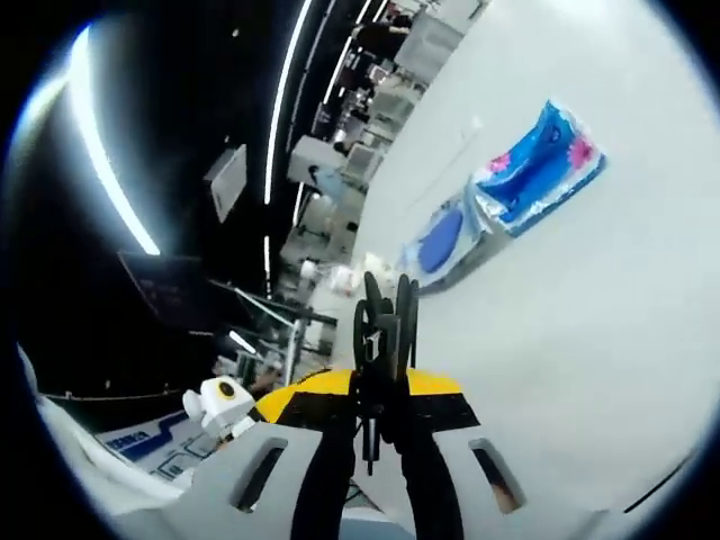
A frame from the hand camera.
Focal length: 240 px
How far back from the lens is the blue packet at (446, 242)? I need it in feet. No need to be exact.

1 foot

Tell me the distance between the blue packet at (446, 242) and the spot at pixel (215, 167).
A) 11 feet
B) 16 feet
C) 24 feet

A) 11 feet

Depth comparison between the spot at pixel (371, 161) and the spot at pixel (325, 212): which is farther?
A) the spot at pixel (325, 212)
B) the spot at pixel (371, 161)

A) the spot at pixel (325, 212)

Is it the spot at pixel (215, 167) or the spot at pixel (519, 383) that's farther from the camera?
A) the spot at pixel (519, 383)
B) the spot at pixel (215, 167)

B) the spot at pixel (215, 167)

